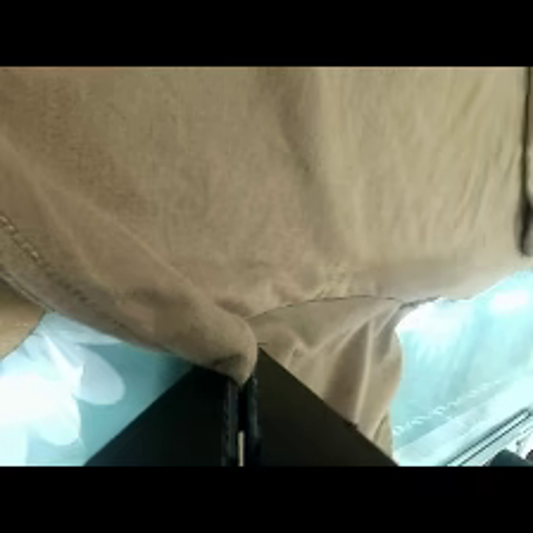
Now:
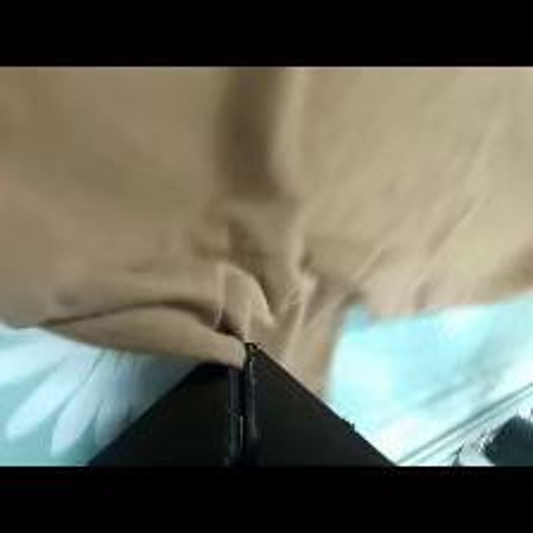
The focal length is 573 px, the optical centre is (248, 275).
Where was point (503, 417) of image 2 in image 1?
[490, 451]
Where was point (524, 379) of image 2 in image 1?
[510, 407]
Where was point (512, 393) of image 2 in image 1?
[499, 424]
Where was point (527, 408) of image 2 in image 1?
[514, 440]
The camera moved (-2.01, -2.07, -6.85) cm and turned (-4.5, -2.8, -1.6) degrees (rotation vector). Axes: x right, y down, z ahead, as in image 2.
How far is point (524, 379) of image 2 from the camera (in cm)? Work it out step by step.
Same point in image 1: (510, 407)
Lens distortion: small
Without the rotation = (510, 407) rotated by (4.5, 2.8, 1.6) degrees = (537, 371)
Disparity in x = 537 − 524 = 13 px
Pixels from centre = 537 − 248 = 289 px
Depth = (focal length × move right − pixels from centre × move ahead) ÷ disparity = (573 × (-2.01) − 289 × (-6.85)) ÷ 13 = (-1151.73 − (-1979.65)) ÷ 13 = 827.92 ÷ 13 = 63.7 cm
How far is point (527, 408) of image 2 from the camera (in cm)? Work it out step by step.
Same point in image 1: (514, 440)
Lens distortion: small
Without the rotation = (514, 440) rotated by (4.5, 2.8, 1.6) degrees = (539, 403)
Disparity in x = 539 − 527 = 12 px
Pixels from centre = 539 − 248 = 291 px
Depth = (focal length × move right − pixels from centre × move ahead) ÷ disparity = (573 × (-2.01) − 291 × (-6.85)) ÷ 12 = (-1151.73 − (-1993.35)) ÷ 12 = 841.62 ÷ 12 = 70.1 cm
